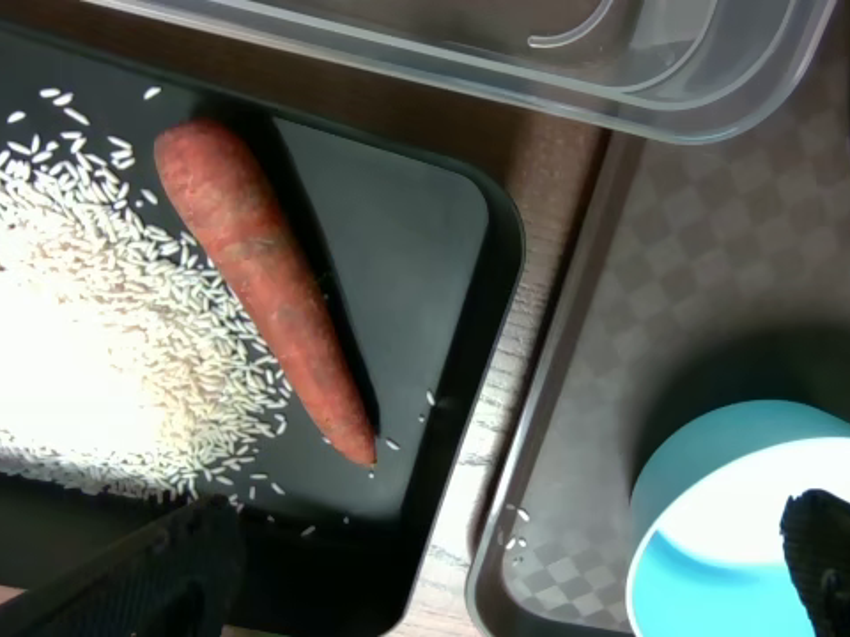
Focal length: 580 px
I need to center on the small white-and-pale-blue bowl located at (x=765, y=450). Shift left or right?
right
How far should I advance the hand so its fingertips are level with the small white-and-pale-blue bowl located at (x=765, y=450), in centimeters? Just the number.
7.4
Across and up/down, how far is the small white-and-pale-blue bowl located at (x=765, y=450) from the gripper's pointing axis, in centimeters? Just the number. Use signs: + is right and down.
8.2, 4.5
